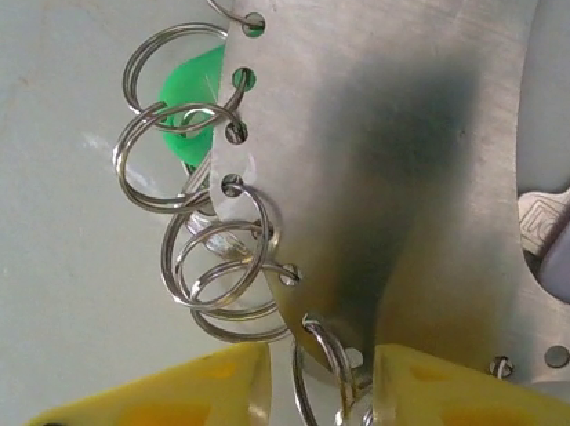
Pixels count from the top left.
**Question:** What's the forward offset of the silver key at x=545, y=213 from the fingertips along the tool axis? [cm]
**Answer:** ~1.4 cm

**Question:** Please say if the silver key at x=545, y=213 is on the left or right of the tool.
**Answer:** right

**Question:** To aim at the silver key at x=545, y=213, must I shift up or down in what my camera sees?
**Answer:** up

